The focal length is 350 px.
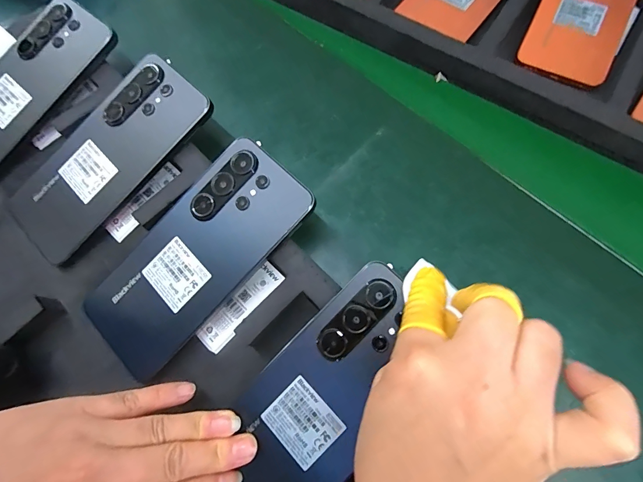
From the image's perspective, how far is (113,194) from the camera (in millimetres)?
265

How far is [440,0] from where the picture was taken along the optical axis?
1.162 feet

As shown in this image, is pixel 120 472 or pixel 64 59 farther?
pixel 64 59

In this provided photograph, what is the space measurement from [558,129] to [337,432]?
1.009 feet

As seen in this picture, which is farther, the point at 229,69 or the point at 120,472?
the point at 229,69

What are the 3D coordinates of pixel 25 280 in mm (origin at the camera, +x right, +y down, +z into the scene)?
(-219, 29, 262)

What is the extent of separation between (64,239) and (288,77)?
0.743ft

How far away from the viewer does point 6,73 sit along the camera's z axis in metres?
0.301

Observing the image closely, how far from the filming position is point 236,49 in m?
0.328

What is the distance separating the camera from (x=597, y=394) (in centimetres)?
13.1

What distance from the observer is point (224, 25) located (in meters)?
0.336

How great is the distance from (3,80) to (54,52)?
0.155 ft

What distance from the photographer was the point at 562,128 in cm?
30.7

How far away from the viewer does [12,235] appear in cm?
27.4

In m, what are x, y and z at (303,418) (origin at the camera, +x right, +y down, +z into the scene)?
(-0.011, 0.106, 0.210)

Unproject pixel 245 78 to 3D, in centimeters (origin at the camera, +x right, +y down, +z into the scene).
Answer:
(-6.9, -14.8, 32.2)

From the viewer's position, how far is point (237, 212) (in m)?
0.241

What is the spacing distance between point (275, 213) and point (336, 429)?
0.137m

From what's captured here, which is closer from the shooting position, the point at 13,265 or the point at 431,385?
the point at 431,385

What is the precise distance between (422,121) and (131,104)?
0.240m

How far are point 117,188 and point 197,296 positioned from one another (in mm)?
109

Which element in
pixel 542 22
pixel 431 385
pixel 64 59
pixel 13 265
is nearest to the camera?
pixel 431 385

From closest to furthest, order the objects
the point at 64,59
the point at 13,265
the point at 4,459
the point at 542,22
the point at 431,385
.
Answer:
the point at 431,385 → the point at 4,459 → the point at 13,265 → the point at 64,59 → the point at 542,22
